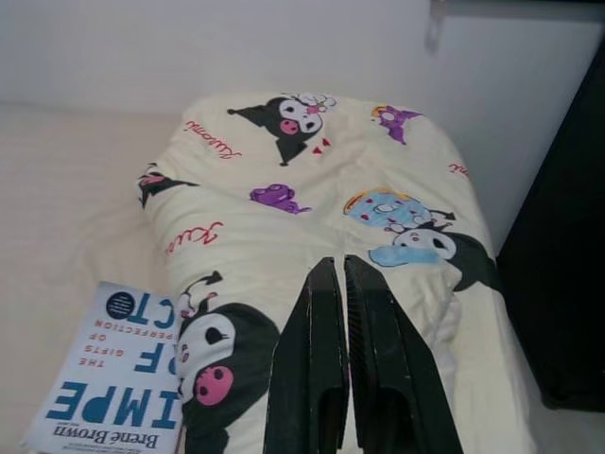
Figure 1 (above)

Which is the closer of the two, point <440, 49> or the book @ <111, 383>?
the book @ <111, 383>

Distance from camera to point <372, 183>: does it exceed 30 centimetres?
yes

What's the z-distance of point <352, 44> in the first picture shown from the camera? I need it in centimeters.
roughly 92.9 centimetres

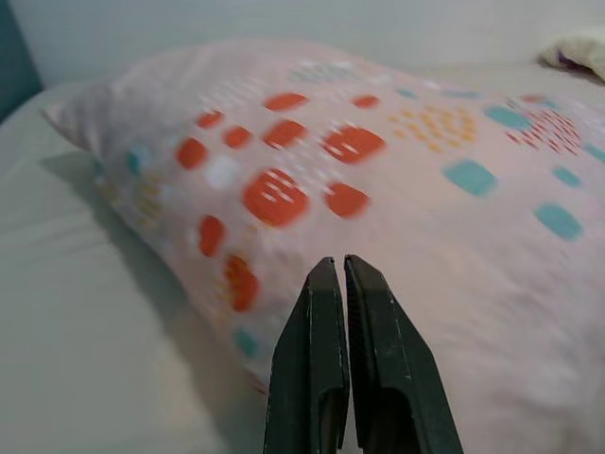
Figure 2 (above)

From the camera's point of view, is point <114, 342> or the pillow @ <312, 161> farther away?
point <114, 342>

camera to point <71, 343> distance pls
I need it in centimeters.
roughly 33.1 centimetres

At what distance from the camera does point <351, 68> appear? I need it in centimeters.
roughly 36.5 centimetres

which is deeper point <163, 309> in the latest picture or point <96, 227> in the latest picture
point <96, 227> in the latest picture

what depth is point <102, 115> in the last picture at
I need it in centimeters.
roughly 42.5 centimetres

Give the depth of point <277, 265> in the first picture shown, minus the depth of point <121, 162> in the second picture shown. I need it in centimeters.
7.8 centimetres

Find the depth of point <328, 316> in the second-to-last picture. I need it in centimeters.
roughly 8.1 centimetres

